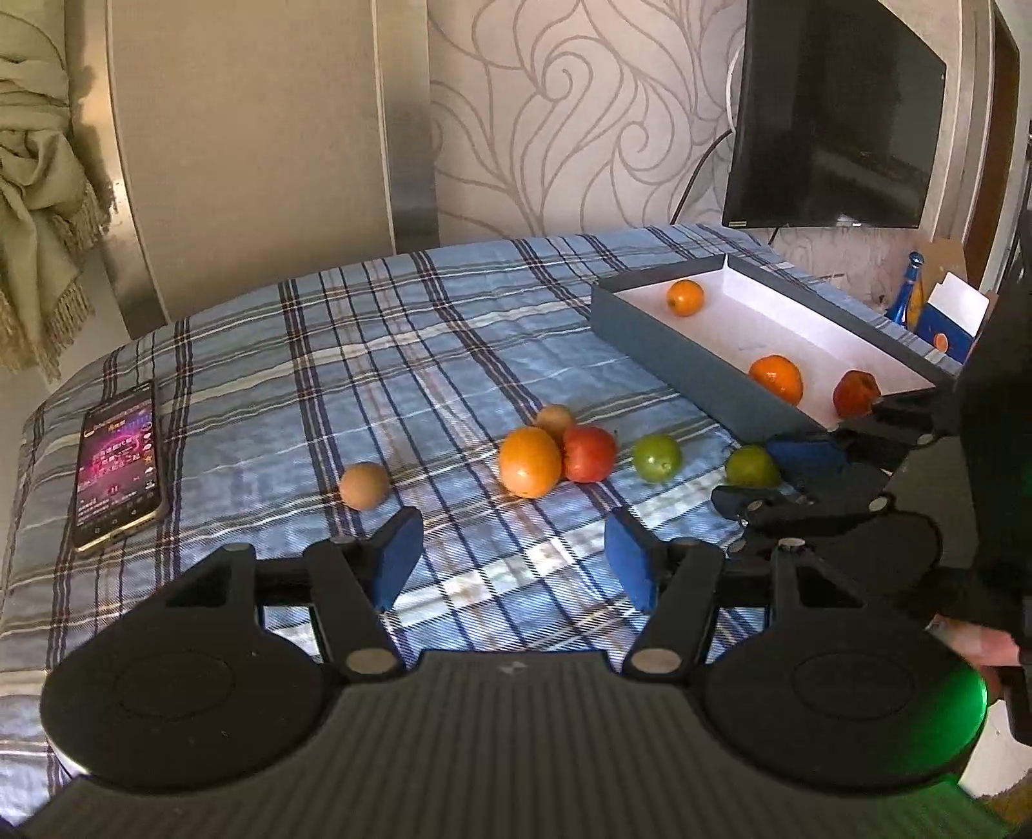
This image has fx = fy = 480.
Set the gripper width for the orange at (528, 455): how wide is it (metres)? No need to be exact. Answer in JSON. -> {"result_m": 0.03}
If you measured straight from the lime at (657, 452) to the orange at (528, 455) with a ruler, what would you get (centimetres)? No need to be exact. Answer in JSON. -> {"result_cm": 7}
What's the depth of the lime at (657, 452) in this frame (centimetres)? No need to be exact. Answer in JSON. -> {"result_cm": 24}
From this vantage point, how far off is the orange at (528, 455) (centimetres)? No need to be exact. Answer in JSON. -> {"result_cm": 23}
